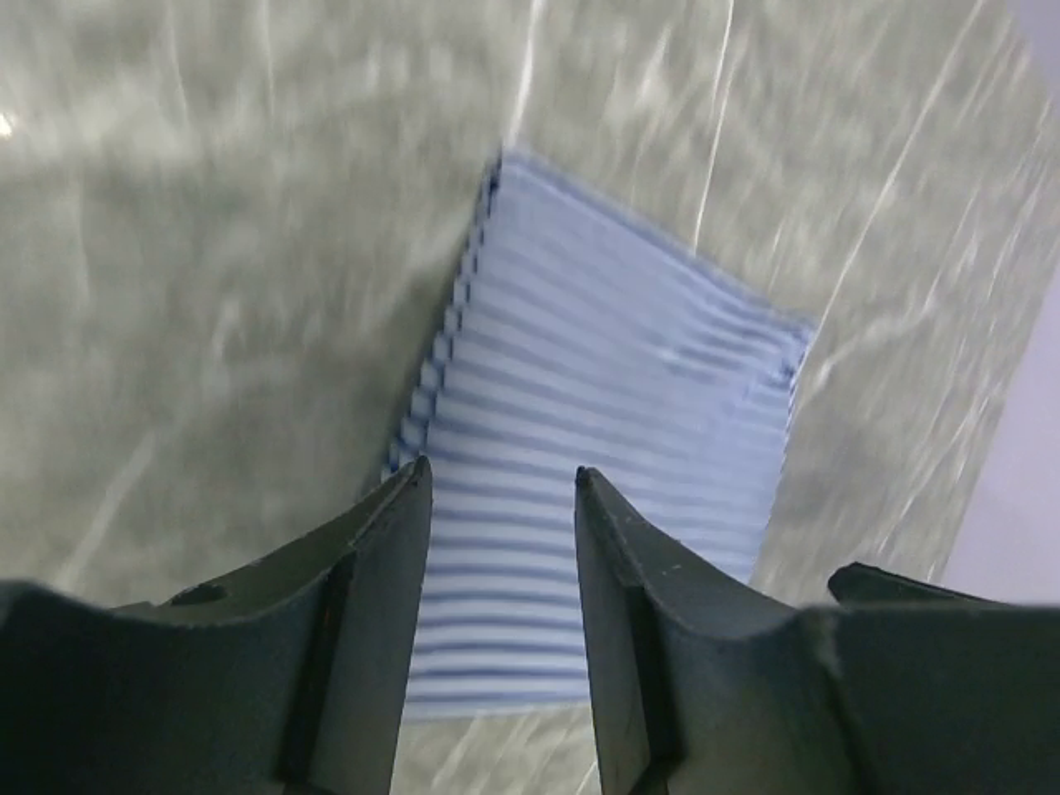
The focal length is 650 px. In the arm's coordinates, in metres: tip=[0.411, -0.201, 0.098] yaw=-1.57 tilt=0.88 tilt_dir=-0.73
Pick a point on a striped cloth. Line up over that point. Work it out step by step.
Striped cloth: at (593, 346)
Going straight down, the gripper lands at: (346, 399)
Error right in the picture: about 0.109 m
Error up in the picture: about 0.006 m
Picture right, in the arm's axes = (cos(yaw), sin(yaw)) = (cos(-1.57), sin(-1.57)) = (0.001, -1.000)
Picture up, in the arm's axes = (-sin(yaw), cos(yaw)) = (1.000, 0.001)
Move = error right * picture right + error up * picture up = 0.109 * (0.001, -1.000) + 0.006 * (1.000, 0.001) = (0.006, -0.109) m
Goal = tip + move = (0.411, -0.201) + (0.006, -0.109) = (0.417, -0.310) m
Length of the move = sqrt(0.006^2 + (-0.109)^2) = 0.109 m
Lined up before the move (within 0.02 m)? 0.109 >= 0.02, so no
